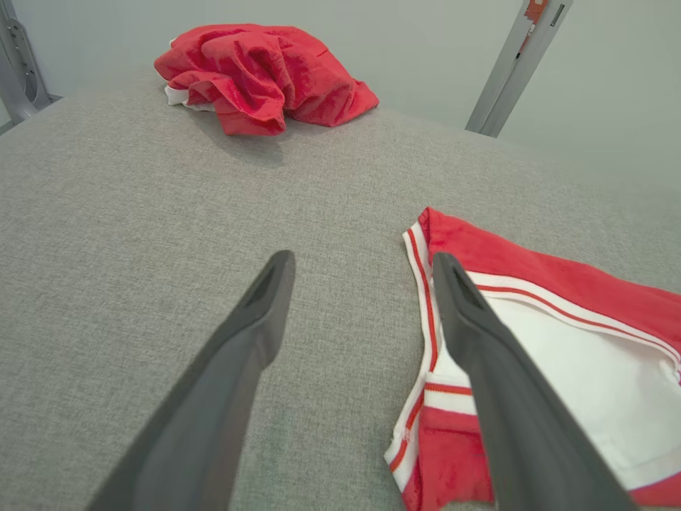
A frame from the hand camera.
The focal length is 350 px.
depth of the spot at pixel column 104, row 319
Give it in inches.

7 in.

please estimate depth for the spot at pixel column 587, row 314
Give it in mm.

220 mm.

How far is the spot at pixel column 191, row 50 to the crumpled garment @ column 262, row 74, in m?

0.08 m.

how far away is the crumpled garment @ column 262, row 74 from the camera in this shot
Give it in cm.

27 cm.

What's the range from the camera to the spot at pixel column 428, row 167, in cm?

33 cm.

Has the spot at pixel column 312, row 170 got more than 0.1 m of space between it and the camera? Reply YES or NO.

YES.

